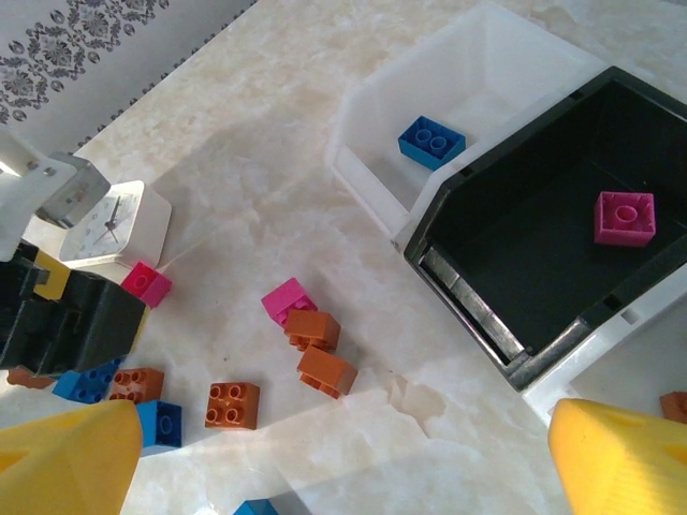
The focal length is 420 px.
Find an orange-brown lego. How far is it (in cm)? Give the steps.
Location: (232, 405)
Edge pixels: (208, 403), (257, 406)
Size in pixels = √((257 - 208)² + (406 - 403)²) = 49 px
Real size ≈ 3.6 cm
Depth = focal length · real size / size in pixels = 420 · 3.6 / 49 = 30.9 cm
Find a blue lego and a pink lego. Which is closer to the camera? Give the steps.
Blue lego: pixel (430, 144), depth ≈ 35.4 cm
Pink lego: pixel (624, 215), depth ≈ 28.8 cm
Depths: 28.8 < 35.4
Closer to the camera: pink lego
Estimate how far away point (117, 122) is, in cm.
53.8
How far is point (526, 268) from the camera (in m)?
0.31
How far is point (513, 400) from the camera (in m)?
0.27
